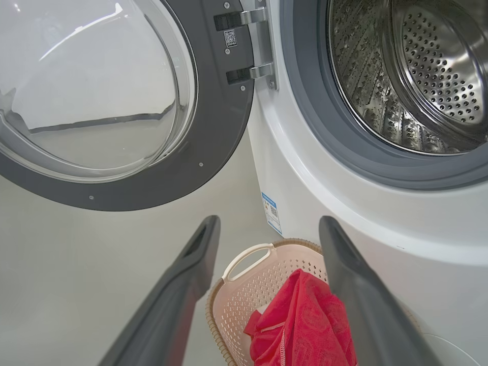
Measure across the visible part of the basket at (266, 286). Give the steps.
True span ≈ 20.8 cm
Endpoints: (216, 343), (306, 241)
Span in the image = √((306 − 216)² + (343 − 241)²) = 136 px
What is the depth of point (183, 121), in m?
0.373
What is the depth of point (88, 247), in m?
0.669
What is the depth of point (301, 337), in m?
0.291
